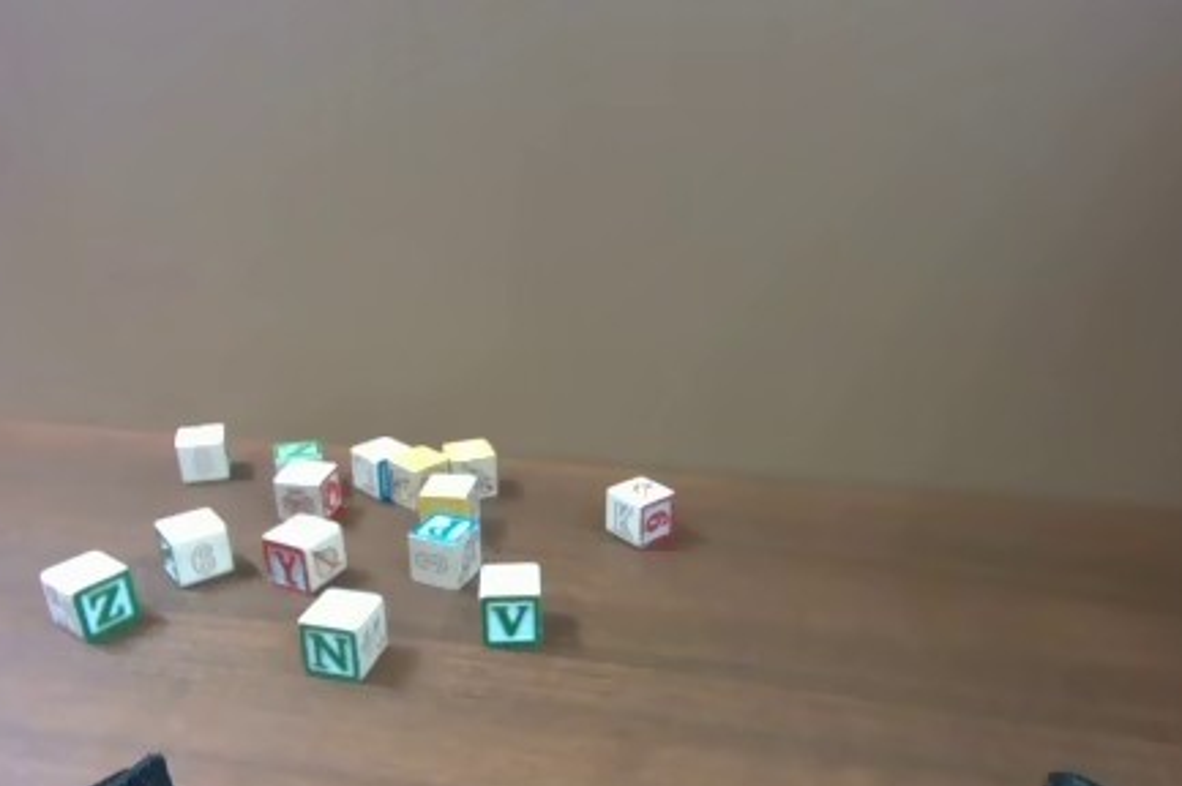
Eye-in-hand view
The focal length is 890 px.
width across the whitish cube seen at 443,536: 3.7 cm
required jaw opening for the pale numbered cube seen at 304,541: 4.3 cm
range the pale numbered cube seen at 304,541 to the whitish cube seen at 443,536: 7.4 cm
